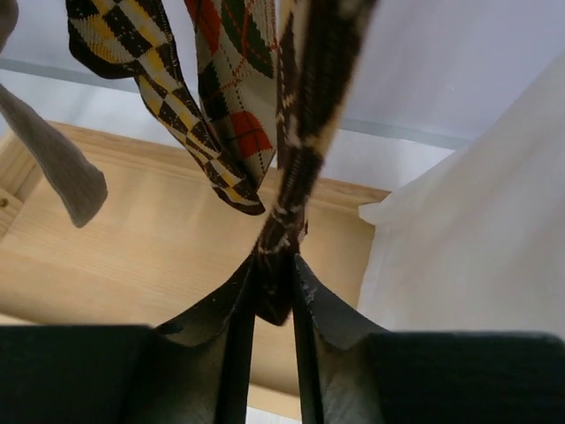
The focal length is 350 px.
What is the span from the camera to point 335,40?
2.70 inches

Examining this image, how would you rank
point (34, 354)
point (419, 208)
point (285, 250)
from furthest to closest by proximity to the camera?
point (419, 208) → point (285, 250) → point (34, 354)

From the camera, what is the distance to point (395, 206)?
364 millimetres

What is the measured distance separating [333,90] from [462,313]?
0.221m

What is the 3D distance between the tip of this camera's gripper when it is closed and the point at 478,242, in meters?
0.162

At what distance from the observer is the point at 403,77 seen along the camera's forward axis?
0.425m

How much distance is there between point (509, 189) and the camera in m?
0.212

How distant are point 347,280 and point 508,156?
0.213 meters

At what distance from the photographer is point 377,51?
40.2cm

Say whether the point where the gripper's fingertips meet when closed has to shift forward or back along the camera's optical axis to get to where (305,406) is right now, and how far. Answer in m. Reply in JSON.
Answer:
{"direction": "back", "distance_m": 0.057}

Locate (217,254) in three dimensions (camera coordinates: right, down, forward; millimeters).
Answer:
(-74, 46, 397)

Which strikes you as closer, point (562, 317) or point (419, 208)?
point (562, 317)

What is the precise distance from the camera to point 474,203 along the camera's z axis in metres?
0.245

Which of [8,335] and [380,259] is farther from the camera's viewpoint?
[380,259]

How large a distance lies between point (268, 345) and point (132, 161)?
277 millimetres

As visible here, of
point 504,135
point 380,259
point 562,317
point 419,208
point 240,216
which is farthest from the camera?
point 240,216

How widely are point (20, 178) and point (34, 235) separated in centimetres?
8.0

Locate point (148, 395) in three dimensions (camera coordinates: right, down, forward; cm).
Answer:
(-1.6, 2.1, 4.1)

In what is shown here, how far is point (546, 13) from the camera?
0.325m

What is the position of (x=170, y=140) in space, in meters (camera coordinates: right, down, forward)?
(-0.153, -0.101, 0.472)

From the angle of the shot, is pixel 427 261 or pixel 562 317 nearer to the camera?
pixel 562 317

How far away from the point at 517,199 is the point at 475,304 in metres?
0.074

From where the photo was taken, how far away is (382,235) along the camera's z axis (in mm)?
397

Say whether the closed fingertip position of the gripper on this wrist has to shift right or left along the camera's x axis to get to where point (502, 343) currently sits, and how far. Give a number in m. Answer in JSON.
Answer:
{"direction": "right", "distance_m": 0.025}

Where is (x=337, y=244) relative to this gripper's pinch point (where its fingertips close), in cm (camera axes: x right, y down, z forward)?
(6.8, 1.4, 25.4)

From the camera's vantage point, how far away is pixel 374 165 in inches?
18.06

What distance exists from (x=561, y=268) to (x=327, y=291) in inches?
5.72
